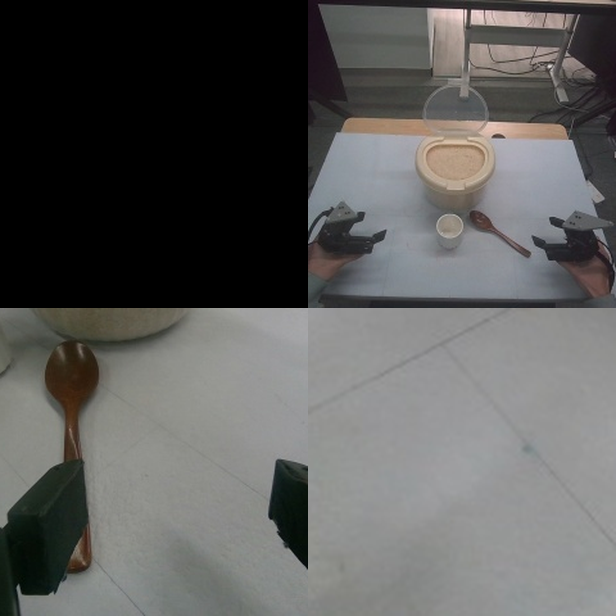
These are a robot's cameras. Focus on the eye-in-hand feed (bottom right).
Find the depth of the spot at (366, 429).
(A) 6 inches
(B) 9 inches
-> A
Find the depth of the spot at (344, 524).
(A) 2 inches
(B) 3 inches
(C) 6 inches
-> C
Find the depth of the spot at (347, 347).
(A) 7 inches
(B) 10 inches
(C) 5 inches
-> A
Find the depth of the spot at (497, 391).
(A) 14 inches
(B) 3 inches
(C) 2 inches
(D) 7 inches
-> D
Find the depth of the spot at (568, 339).
(A) 7 inches
(B) 15 inches
-> A
Find the depth of the spot at (576, 524).
(A) 3 inches
(B) 2 inches
(C) 12 inches
(D) 6 inches
-> D
Kindly provide the distance between the spot at (366, 429) and the spot at (568, 339).
(A) 3 inches
(B) 2 inches
-> A
Let me know the depth of the spot at (573, 543).
(A) 37 inches
(B) 6 inches
(C) 11 inches
(D) 20 inches
-> B
